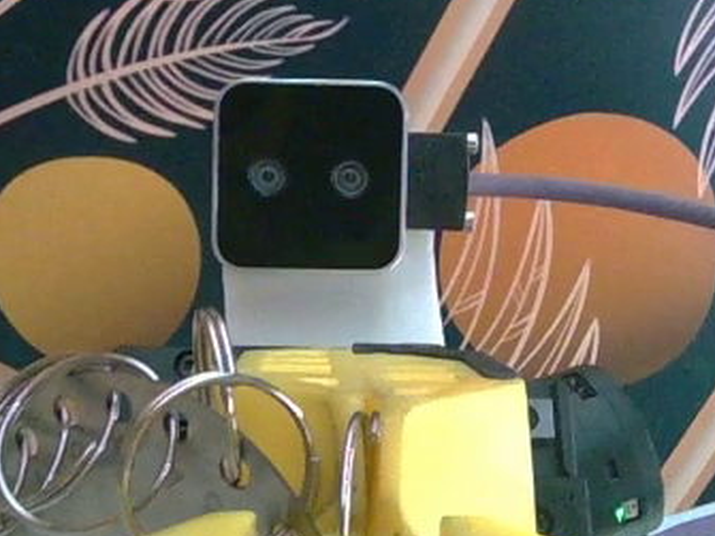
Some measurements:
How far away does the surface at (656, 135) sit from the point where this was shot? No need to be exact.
Around 66 centimetres.
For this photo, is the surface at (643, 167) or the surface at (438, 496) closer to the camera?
The surface at (438, 496).
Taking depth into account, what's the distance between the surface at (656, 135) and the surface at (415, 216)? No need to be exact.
Around 52 centimetres.
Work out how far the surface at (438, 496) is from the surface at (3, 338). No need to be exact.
Around 66 centimetres.
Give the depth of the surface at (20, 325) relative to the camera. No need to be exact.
Around 69 centimetres.
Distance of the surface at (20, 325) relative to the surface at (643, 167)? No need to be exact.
Around 52 centimetres.
